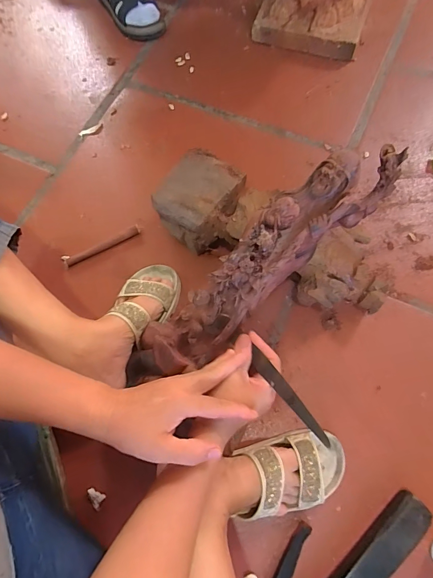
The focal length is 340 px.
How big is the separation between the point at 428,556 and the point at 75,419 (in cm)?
48.0

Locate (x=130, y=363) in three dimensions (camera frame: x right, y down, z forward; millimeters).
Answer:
(-117, 102, 461)

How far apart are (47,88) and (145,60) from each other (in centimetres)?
22.5

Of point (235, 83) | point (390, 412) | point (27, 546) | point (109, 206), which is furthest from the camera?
point (235, 83)

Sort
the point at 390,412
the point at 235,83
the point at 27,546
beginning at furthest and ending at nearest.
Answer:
the point at 235,83, the point at 390,412, the point at 27,546

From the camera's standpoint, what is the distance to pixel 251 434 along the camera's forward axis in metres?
0.50

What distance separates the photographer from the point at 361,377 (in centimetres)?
51.2

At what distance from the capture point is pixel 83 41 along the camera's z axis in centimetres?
79.8

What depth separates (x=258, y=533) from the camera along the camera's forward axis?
45.5 cm

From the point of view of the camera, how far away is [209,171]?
544mm

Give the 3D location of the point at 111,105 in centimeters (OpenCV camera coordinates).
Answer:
(-22.6, -39.6, 72.9)

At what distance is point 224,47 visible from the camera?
0.76m

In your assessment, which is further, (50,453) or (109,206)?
(109,206)

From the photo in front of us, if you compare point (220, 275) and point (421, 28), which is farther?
point (421, 28)

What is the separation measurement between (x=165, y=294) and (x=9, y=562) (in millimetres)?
341

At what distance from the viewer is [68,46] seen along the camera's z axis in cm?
79.4

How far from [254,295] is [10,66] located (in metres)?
0.83

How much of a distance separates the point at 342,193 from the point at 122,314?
13.01 inches

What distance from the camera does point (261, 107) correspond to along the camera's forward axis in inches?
27.95

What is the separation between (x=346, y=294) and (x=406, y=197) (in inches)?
10.32

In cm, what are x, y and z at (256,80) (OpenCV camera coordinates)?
(8.6, -44.2, 71.8)

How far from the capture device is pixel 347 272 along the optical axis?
1.630ft

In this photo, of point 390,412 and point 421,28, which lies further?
point 421,28
